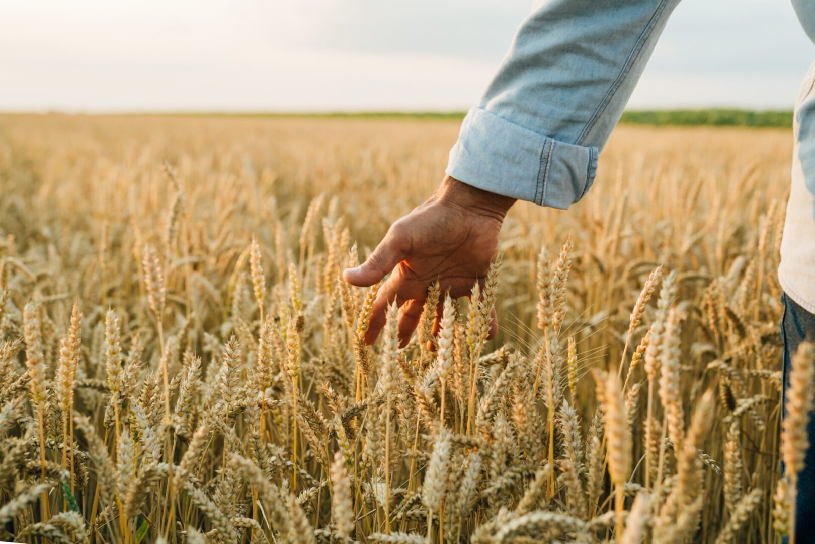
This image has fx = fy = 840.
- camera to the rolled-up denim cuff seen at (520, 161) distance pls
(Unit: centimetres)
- Depth: 75.8 centimetres.
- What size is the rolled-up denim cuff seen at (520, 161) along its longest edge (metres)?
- 0.130 metres end to end.
